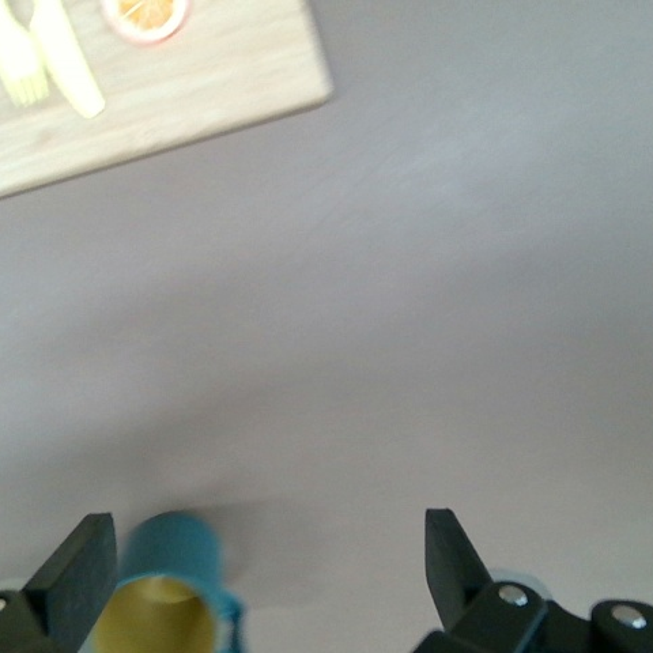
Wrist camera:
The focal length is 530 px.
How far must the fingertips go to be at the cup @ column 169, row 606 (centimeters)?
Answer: The cup @ column 169, row 606 is 30.3 cm away.
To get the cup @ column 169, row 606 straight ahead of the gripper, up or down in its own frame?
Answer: It's down.
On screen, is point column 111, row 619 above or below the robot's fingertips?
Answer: Point column 111, row 619 appears below the robot's fingertips in the frame.
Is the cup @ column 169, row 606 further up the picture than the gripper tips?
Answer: No.
